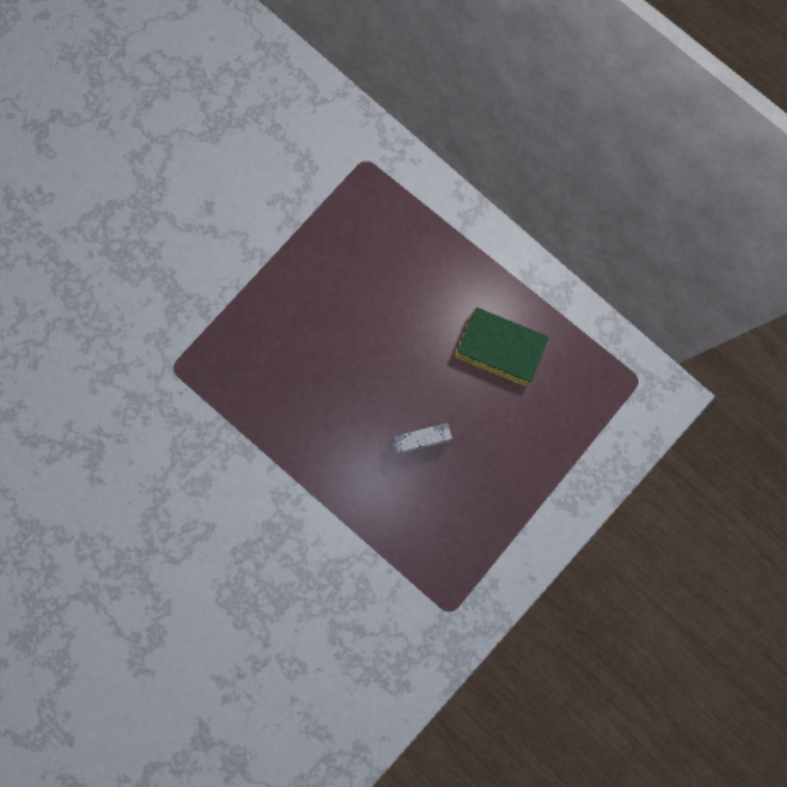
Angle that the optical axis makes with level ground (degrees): 78°
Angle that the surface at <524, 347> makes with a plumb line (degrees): 90°
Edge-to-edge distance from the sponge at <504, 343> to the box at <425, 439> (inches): 3.7 inches
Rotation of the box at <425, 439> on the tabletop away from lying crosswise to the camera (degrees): 15°
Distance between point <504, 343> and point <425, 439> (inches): 6.6 inches
